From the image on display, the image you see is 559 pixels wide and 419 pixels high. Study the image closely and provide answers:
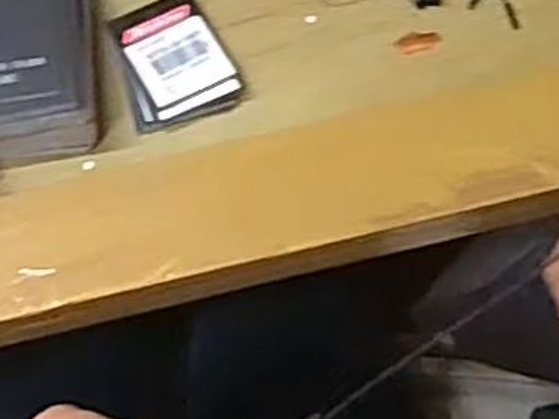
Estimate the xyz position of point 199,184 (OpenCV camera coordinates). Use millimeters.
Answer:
(-31, -10, 341)

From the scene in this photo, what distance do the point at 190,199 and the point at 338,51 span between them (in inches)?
3.58

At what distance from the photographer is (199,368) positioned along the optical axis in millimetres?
601

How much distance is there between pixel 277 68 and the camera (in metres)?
0.365

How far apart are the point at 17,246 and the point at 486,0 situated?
0.716 feet

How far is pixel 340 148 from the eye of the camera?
353mm

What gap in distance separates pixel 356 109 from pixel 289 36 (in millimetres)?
43

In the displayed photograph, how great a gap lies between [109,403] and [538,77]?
0.351 metres

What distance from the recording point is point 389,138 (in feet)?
1.170

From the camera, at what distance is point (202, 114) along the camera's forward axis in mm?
353

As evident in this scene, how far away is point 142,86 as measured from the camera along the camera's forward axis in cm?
35.0

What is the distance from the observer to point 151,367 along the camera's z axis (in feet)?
1.944

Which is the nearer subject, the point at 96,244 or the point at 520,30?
the point at 96,244

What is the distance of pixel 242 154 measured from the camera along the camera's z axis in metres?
0.348

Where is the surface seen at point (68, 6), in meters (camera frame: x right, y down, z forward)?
(-0.083, -0.080, 0.343)

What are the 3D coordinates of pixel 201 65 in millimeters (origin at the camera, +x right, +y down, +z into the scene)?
(-32, -58, 357)

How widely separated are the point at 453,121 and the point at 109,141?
13.6 cm

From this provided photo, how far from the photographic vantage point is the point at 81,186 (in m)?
0.338

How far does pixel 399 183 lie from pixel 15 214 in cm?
14.7
